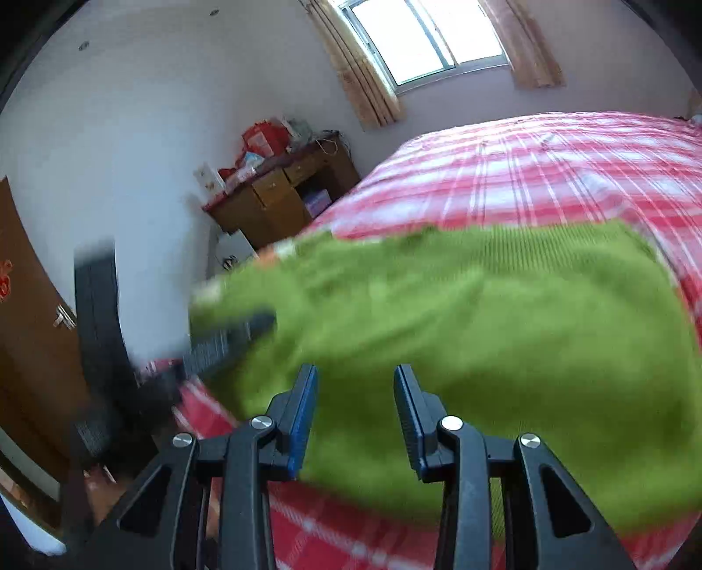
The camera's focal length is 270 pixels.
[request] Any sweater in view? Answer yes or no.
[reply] Yes.
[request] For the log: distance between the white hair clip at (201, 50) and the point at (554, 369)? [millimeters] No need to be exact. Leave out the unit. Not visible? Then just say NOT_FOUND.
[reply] NOT_FOUND
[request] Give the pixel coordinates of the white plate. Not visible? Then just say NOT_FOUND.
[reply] NOT_FOUND
